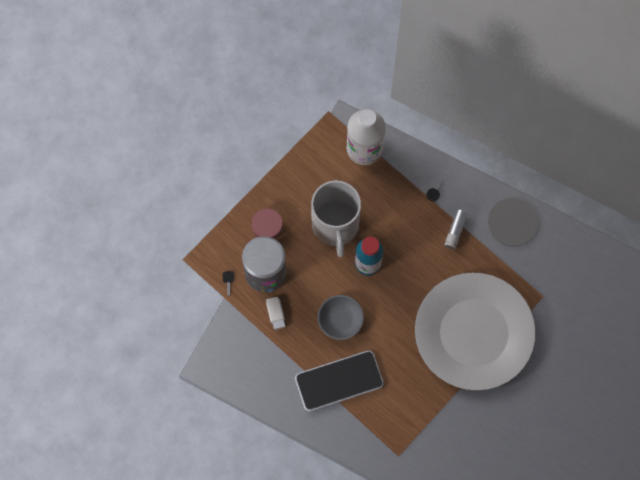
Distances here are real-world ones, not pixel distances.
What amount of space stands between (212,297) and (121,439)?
0.37 m

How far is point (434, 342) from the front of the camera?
2676 millimetres

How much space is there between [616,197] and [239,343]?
1.08 m

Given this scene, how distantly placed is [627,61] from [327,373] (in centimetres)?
78.3

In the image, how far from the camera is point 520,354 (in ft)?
8.74

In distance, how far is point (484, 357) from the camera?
2.67 meters

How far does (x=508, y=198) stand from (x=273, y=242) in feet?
1.47

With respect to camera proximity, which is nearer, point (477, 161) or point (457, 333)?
point (457, 333)

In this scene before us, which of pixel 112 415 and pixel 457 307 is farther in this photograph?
pixel 112 415

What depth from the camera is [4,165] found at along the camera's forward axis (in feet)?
11.35

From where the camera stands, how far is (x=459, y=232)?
8.935 ft

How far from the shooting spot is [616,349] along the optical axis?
2.68 meters

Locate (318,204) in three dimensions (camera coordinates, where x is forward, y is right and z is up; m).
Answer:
(2.723, -0.003, 0.063)

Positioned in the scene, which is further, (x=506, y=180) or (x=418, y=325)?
(x=506, y=180)

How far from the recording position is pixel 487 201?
2760 millimetres

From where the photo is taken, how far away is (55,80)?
3.52 m

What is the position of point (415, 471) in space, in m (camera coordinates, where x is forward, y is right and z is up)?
(2.623, 0.164, -0.398)
